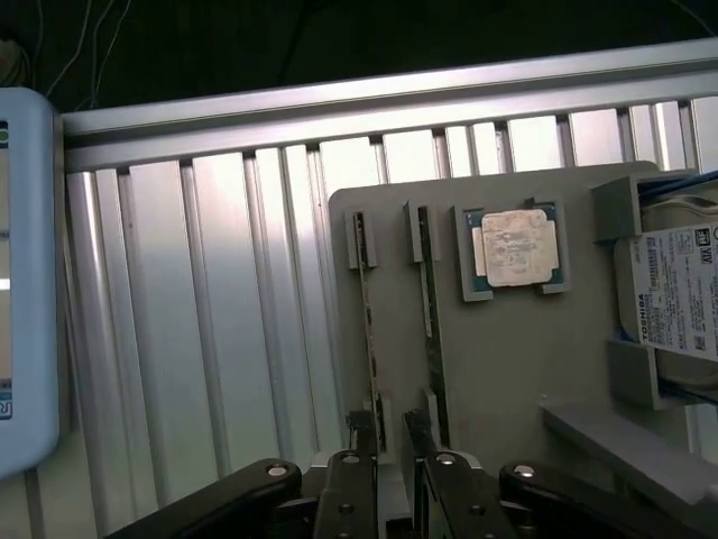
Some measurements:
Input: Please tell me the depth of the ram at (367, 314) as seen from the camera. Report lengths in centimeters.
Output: about 25.2 centimeters
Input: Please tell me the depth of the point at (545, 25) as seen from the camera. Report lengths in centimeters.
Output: about 111.4 centimeters
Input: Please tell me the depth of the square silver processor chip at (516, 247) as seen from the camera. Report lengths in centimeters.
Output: about 25.5 centimeters
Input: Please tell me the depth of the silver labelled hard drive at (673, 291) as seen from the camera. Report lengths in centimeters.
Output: about 21.6 centimeters
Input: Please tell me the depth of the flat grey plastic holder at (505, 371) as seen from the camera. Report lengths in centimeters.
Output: about 26.8 centimeters
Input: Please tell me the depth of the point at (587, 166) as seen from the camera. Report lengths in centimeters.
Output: about 27.3 centimeters
